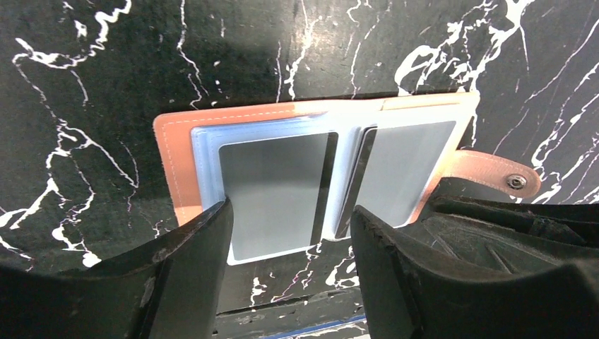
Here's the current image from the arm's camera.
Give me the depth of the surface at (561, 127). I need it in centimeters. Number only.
20.6

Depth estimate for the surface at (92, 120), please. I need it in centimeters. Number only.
11.6

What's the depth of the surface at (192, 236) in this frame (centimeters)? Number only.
9.9

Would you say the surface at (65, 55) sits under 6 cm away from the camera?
No.

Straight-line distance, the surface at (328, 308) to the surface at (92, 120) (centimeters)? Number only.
26.9

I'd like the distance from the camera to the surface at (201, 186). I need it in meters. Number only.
0.143

